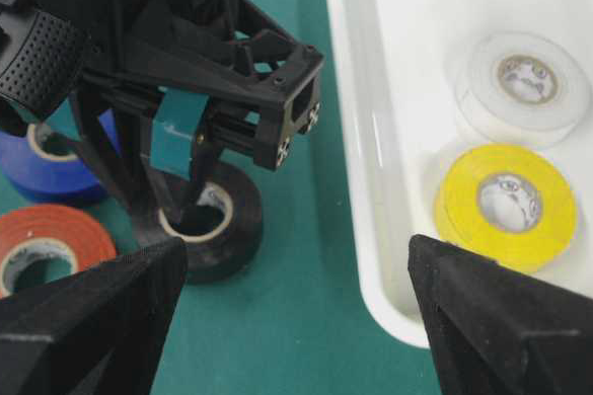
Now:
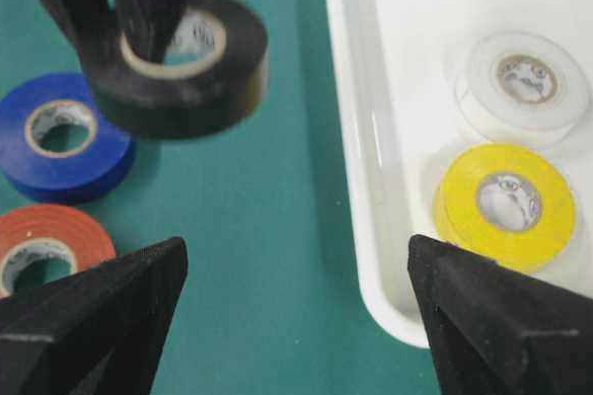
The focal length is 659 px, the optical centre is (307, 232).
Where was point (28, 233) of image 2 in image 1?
[29, 233]
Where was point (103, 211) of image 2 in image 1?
[104, 211]
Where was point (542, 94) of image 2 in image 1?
[543, 95]
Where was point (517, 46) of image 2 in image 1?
[517, 46]
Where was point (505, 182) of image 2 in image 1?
[505, 183]
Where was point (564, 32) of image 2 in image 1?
[564, 33]
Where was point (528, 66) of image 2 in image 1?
[529, 66]
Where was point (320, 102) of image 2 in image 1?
[321, 103]
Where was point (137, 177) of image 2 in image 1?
hidden
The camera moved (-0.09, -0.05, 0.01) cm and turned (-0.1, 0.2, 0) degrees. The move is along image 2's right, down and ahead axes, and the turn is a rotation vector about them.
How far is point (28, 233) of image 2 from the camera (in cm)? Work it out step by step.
In image 1: (29, 233)
Lens distortion: small
Without the rotation = (29, 233) rotated by (0.1, -0.2, 0) degrees = (26, 232)
Parallax in x = 26 - 28 = -2 px, too small to triangulate
Depth by eye ≈ 30.8 cm
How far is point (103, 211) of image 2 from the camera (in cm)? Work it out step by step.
In image 1: (104, 211)
Lens distortion: small
Without the rotation = (104, 211) rotated by (0.1, -0.2, 0) degrees = (101, 210)
Parallax in x = 101 - 103 = -2 px, too small to triangulate
Depth by eye ≈ 34.4 cm
